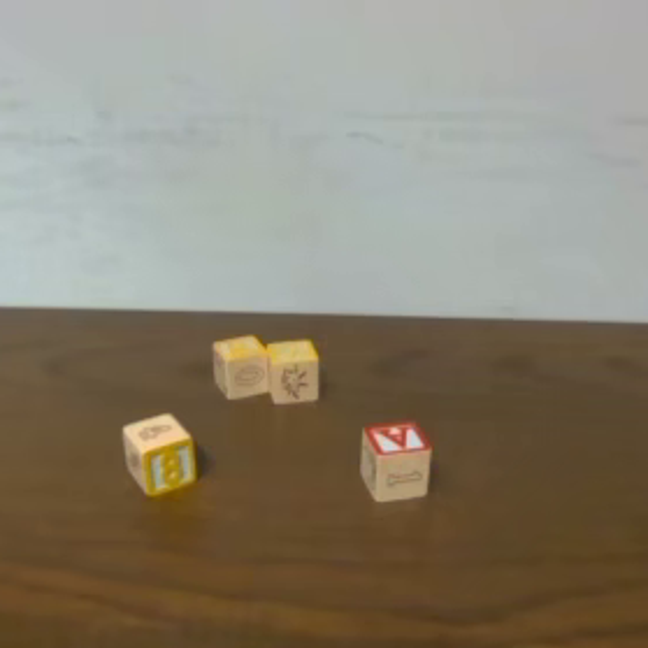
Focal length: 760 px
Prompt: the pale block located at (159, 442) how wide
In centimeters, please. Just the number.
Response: 3.5

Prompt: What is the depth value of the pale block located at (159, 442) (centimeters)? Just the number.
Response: 39.5

